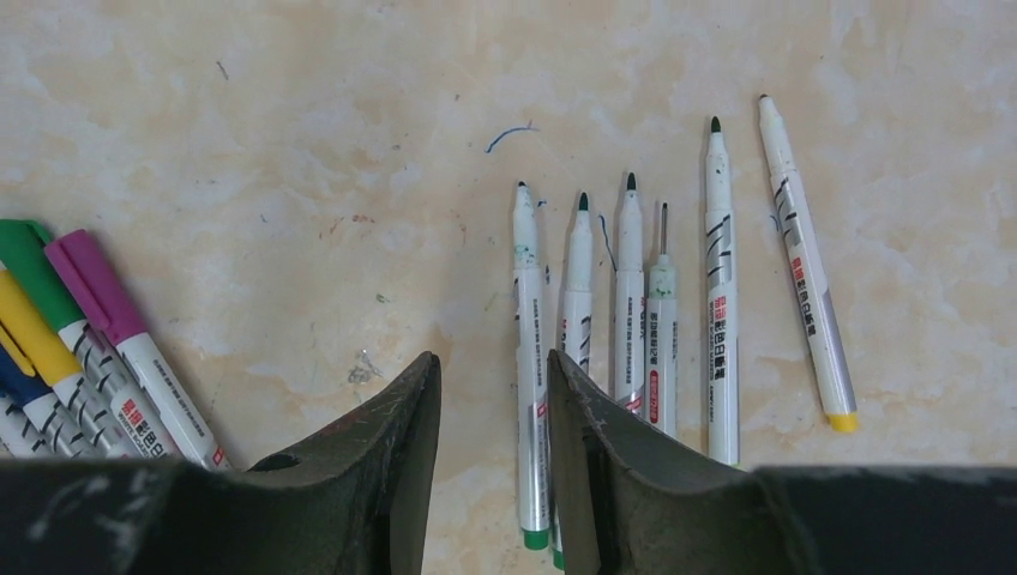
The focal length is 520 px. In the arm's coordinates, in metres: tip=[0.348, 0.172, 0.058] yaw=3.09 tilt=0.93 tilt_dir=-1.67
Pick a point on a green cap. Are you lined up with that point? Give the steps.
Green cap: at (26, 236)
Going straight down, the gripper lands at: (489, 354)
Gap right in the picture ~ -0.155 m
Gap up in the picture ~ 0.040 m
Picture right, in the arm's axes = (cos(yaw), sin(yaw)) = (cos(3.09), sin(3.09)) = (-0.999, 0.052)
Picture up, in the arm's axes = (-sin(yaw), cos(yaw)) = (-0.052, -0.999)
Move = gap right * picture right + gap up * picture up = -0.155 * (-0.999, 0.052) + 0.040 * (-0.052, -0.999) = (0.153, -0.048) m
Target = tip + move = (0.348, 0.172) + (0.153, -0.048) = (0.501, 0.124) m
Length of the move = sqrt(0.153**2 + (-0.048)**2) = 0.160 m
Lined up (within 0.02 m)? 0.160 >= 0.02, so no
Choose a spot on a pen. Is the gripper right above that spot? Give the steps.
Pen: at (786, 179)
Going straight down, the gripper lands at: (489, 354)
Gap right in the picture ~ 0.109 m
Gap up in the picture ~ 0.065 m
Picture right, in the arm's axes = (cos(yaw), sin(yaw)) = (cos(3.09), sin(3.09)) = (-0.999, 0.052)
Picture up, in the arm's axes = (-sin(yaw), cos(yaw)) = (-0.052, -0.999)
Move = gap right * picture right + gap up * picture up = 0.109 * (-0.999, 0.052) + 0.065 * (-0.052, -0.999) = (-0.112, -0.059) m
Target = tip + move = (0.348, 0.172) + (-0.112, -0.059) = (0.236, 0.113) m
Length of the move = sqrt((-0.112)**2 + (-0.059)**2) = 0.127 m
Lined up (within 0.02 m)? 0.127 >= 0.02, so no
